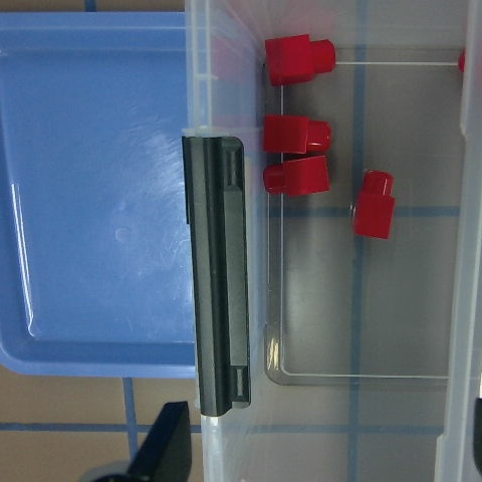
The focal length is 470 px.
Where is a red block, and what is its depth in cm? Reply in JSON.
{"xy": [295, 57], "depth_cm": 37.9}
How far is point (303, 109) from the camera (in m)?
0.424
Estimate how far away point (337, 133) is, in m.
0.429
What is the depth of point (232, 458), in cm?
33.6
